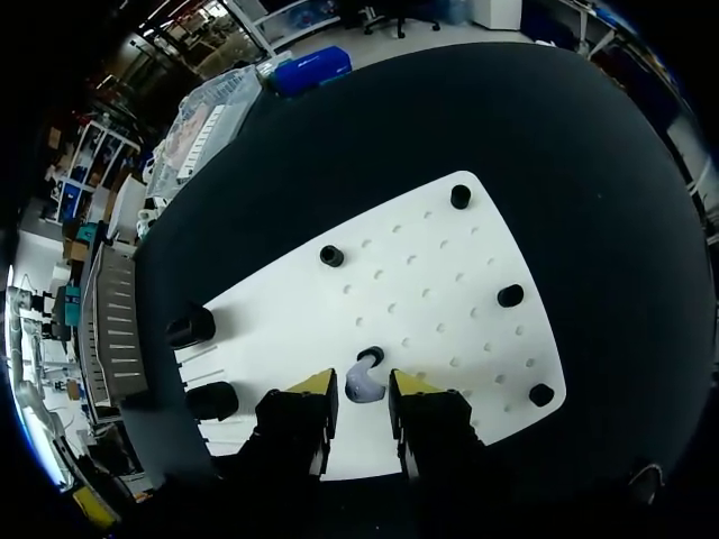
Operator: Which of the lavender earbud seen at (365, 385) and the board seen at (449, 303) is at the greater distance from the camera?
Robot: board
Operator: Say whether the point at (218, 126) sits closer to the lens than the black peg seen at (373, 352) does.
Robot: No.
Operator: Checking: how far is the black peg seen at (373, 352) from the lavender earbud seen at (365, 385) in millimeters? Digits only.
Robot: 27
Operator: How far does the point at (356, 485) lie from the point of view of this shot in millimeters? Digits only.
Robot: 122
